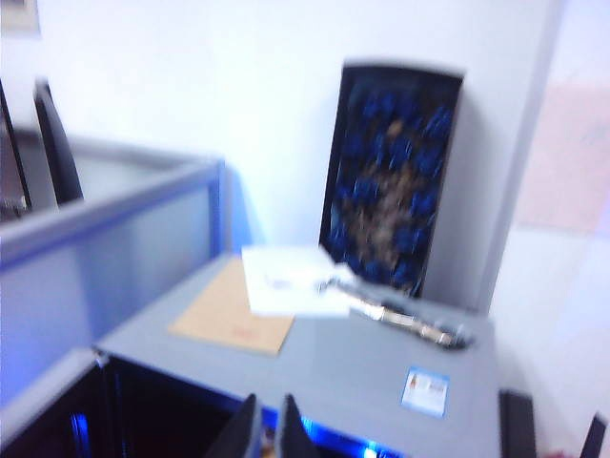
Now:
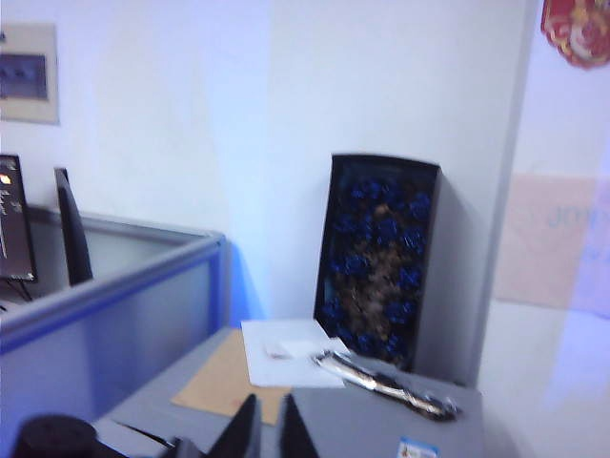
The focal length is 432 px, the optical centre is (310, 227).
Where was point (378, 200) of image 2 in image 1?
[392, 118]
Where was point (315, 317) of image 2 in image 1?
[320, 243]
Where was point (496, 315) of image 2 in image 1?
[514, 242]
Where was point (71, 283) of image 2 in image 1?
[60, 206]
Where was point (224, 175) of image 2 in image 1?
[221, 90]
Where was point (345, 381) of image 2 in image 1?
[350, 310]
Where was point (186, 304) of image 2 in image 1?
[185, 230]
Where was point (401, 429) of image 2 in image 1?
[410, 359]
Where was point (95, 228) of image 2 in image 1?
[87, 150]
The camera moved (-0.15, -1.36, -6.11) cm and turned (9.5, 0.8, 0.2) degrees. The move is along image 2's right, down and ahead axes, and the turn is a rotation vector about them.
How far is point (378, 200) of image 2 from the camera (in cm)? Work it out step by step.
Same point in image 1: (392, 118)
Lens distortion: small
With the camera's turn undone = (392, 118) rotated by (-9.5, -0.8, -0.2) degrees = (383, 192)
Disparity in y = 192 - 200 = -8 px, too small to triangulate
Estimated depth ~ 89.8 cm
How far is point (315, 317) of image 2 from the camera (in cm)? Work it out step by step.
Same point in image 1: (320, 243)
Lens distortion: small
With the camera's turn undone = (320, 243) rotated by (-9.5, -0.8, -0.2) degrees = (314, 316)
Disparity in x = 314 - 315 = -1 px, too small to triangulate
Estimated depth ~ 89.5 cm
